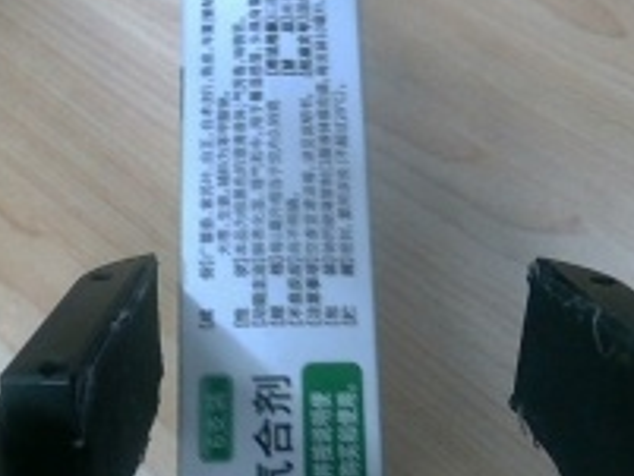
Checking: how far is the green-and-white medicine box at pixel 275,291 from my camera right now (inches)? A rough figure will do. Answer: approximately 4 in
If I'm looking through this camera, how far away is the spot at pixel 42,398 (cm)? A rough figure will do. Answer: approximately 7 cm
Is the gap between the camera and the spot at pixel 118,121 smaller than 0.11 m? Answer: no
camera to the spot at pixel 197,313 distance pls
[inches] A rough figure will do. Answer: approximately 4 in
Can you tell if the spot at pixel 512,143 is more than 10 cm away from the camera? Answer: yes
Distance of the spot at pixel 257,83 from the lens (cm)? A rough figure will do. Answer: approximately 10 cm
